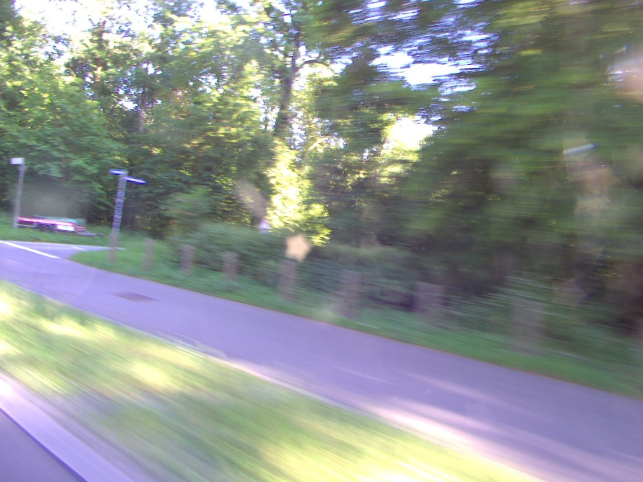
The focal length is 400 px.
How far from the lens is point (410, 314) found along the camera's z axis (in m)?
8.04

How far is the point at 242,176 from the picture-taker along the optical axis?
25614 millimetres

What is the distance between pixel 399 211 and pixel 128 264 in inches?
316

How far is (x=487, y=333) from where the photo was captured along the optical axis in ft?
22.9

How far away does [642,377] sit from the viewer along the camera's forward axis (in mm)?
5475

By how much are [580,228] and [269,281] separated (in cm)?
661

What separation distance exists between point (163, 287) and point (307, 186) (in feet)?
14.5

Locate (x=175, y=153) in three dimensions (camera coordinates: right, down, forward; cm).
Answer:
(-916, -527, 2564)

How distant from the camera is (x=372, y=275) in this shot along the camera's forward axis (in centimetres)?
864

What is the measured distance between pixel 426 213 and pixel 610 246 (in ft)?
9.60

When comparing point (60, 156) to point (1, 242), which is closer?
point (1, 242)

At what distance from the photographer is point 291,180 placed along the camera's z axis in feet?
120

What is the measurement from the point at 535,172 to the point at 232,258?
6.52m

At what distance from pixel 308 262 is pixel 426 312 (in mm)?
4470

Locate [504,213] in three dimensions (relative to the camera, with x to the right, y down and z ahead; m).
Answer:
(2.74, -0.41, 5.81)

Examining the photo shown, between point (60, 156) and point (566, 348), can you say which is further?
point (60, 156)

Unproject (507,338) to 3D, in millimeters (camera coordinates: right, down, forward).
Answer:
(3252, 1637, 6722)

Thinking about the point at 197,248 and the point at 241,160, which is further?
the point at 241,160

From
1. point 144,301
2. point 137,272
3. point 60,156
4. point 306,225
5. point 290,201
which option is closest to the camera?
point 144,301

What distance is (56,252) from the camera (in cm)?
1475

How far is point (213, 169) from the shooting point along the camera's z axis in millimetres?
27661

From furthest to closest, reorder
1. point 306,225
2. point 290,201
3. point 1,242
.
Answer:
point 290,201 > point 1,242 > point 306,225

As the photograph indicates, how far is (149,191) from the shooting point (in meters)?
26.7
